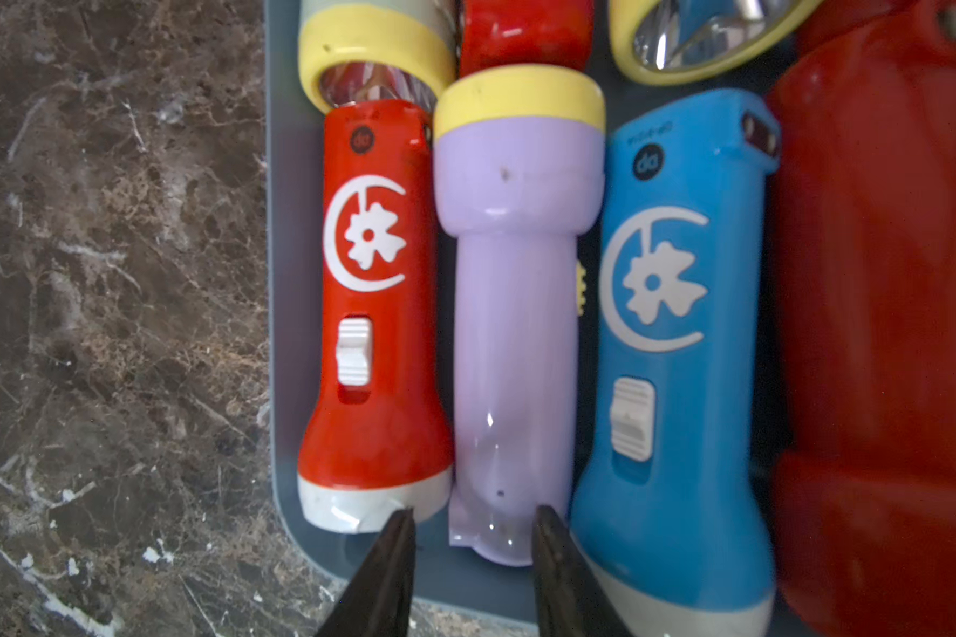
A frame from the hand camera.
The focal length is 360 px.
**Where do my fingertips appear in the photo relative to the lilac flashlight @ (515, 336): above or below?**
The fingertips appear below the lilac flashlight @ (515, 336) in the photo.

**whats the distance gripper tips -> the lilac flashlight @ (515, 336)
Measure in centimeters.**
I'd put it at 4.8 centimeters.

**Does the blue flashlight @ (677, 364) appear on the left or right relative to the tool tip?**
The blue flashlight @ (677, 364)? right.

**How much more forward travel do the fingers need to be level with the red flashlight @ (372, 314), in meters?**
That'd be 0.032 meters.

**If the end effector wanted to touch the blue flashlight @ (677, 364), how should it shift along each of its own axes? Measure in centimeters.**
In the end effector's own frame, reaching the blue flashlight @ (677, 364) takes a move of 4.7 centimeters right, 4.2 centimeters up and 0.8 centimeters forward.

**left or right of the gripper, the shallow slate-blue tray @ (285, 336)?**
Left, that's it.

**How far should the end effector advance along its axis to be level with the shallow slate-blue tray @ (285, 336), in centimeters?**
Around 3.4 centimeters to go.

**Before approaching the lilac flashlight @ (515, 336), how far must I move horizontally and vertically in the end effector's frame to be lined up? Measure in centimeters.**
Move the gripper 1.1 centimeters right and 4.2 centimeters up.

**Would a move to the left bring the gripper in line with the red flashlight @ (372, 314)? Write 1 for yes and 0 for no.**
1

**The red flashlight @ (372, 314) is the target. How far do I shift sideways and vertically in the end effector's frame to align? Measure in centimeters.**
In the tool frame, pointing the fingers straight at the red flashlight @ (372, 314) calls for a shift of 2.9 centimeters left and 4.3 centimeters up.

